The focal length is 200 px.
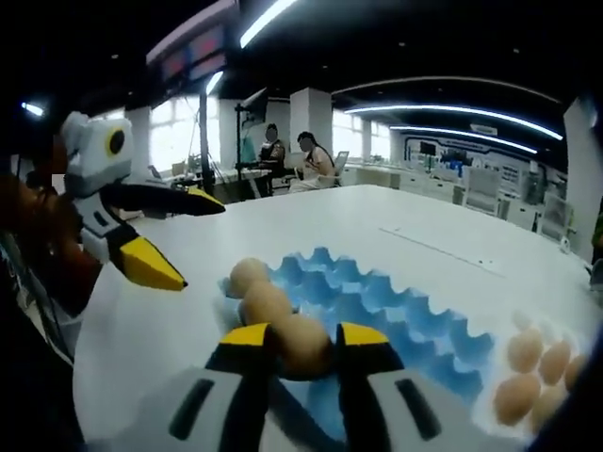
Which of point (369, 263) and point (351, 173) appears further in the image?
point (351, 173)

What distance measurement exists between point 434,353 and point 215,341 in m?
0.179

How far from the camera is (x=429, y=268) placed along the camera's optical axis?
25.5 cm

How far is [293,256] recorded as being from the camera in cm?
23.4

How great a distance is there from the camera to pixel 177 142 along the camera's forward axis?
125.69 inches

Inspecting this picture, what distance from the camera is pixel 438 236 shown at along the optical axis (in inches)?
14.48

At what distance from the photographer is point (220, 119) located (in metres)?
3.683

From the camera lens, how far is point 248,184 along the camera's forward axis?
2.038 metres

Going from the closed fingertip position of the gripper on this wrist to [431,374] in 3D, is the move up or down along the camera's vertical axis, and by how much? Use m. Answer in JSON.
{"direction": "down", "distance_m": 0.042}

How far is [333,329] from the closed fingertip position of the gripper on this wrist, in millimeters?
25

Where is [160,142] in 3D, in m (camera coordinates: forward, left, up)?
(2.960, 2.953, 1.863)

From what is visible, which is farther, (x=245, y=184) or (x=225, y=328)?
(x=245, y=184)

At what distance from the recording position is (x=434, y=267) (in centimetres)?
25.5

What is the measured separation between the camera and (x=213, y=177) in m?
0.756

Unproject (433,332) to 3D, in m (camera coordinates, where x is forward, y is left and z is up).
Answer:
(0.127, -0.112, -0.086)

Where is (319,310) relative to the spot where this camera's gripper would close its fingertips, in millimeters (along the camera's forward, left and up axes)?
(14, -1, -3)

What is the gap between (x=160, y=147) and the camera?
2.994 meters

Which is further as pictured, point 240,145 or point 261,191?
point 261,191

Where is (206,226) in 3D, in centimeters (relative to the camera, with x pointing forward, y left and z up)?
(43.2, 23.2, 1.5)

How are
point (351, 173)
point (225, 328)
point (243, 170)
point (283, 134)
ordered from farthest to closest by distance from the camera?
point (283, 134)
point (351, 173)
point (243, 170)
point (225, 328)

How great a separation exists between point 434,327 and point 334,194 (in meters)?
0.685

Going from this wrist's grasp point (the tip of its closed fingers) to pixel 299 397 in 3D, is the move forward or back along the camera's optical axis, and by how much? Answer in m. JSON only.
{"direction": "back", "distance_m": 0.049}

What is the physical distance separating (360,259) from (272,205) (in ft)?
1.244

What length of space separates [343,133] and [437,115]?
3038 millimetres

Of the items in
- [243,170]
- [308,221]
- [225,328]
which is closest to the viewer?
[225,328]

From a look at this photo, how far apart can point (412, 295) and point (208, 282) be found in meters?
0.236

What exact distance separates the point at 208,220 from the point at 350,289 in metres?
0.428
